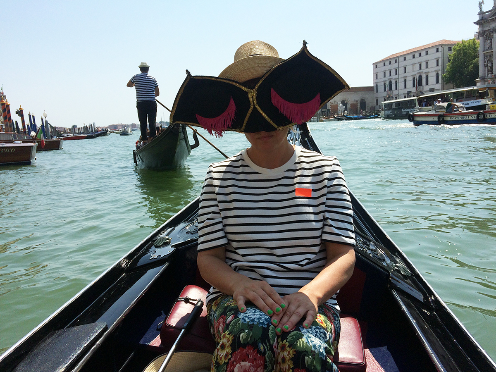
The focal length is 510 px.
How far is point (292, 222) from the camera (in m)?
1.41
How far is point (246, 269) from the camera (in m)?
1.44
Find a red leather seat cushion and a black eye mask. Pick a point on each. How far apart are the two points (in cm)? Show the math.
Red leather seat cushion: at (179, 320), depth ≈ 155.2 cm
Black eye mask: at (262, 101), depth ≈ 138.2 cm
Offset across the image ≈ 68.3 cm
Depth offset = 155.2 - 138.2 = 17.0 cm
Distance = √(offset across the image² + depth offset²) = √(68.3² + 17.0²) = 70.4 cm
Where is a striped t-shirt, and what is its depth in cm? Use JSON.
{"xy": [275, 218], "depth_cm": 142.3}
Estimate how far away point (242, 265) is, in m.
1.43
